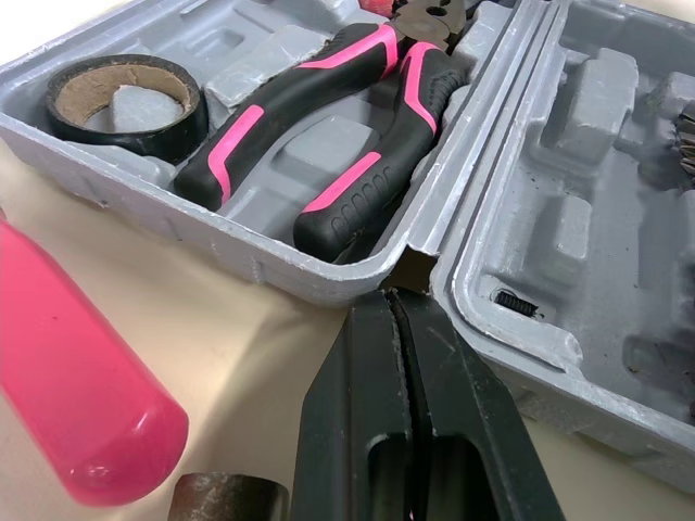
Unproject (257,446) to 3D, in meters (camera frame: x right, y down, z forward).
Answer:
(-0.021, 0.040, 0.093)

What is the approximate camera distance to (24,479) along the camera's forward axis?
83mm

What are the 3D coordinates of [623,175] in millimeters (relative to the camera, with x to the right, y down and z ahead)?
(92, -30, 146)

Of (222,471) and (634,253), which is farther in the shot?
(634,253)

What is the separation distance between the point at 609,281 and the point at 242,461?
0.106 meters

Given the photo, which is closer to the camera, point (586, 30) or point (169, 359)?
point (169, 359)

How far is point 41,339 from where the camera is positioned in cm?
8.2

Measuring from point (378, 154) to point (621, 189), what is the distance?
8.6 cm

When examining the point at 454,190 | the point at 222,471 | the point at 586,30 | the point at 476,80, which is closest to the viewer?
the point at 222,471

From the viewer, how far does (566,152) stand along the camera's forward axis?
14.8 centimetres

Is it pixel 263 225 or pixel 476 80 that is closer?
pixel 263 225

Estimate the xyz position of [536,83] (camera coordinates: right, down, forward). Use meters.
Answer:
(0.061, -0.059, 0.142)

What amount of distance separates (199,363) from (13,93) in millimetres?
90

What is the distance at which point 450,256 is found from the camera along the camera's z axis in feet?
0.310

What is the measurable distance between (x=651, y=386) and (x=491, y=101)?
92mm

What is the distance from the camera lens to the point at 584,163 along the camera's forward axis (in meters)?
0.147

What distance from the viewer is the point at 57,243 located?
0.119m

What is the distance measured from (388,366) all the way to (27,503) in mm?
75

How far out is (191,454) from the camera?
9.0cm

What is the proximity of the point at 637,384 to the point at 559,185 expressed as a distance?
0.067 metres

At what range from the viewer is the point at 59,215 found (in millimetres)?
125

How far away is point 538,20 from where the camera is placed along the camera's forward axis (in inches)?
6.93

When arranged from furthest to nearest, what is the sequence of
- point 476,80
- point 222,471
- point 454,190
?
point 476,80 → point 454,190 → point 222,471
